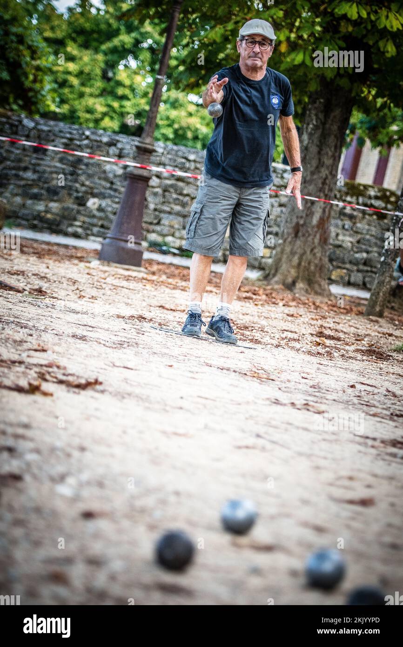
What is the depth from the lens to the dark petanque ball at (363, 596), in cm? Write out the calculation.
Edges: (347, 596), (384, 596)
Actual size parallel to the image plane ≈ 8.0 cm
Apparent size = 384 − 347 = 37 px
Focal length ≈ 1180 px
Depth = focal length × actual size ÷ apparent size = 1180 × 8.0 ÷ 37 = 255.1 cm
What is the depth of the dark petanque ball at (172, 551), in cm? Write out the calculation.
Edges: (174, 529), (174, 572)
Actual size parallel to the image plane ≈ 9.4 cm
Apparent size = 572 − 529 = 43 px
Depth = focal length × actual size ÷ apparent size = 1180 × 9.4 ÷ 43 = 258.0 cm
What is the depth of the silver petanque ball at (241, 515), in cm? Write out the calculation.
Edges: (220, 517), (257, 517)
Actual size parallel to the image plane ≈ 9.4 cm
Apparent size = 257 − 220 = 37 px
Depth = focal length × actual size ÷ apparent size = 1180 × 9.4 ÷ 37 = 299.8 cm
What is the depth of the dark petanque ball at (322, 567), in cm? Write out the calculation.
Edges: (325, 548), (325, 591)
Actual size parallel to the image plane ≈ 9.5 cm
Apparent size = 591 − 548 = 43 px
Depth = focal length × actual size ÷ apparent size = 1180 × 9.5 ÷ 43 = 260.7 cm
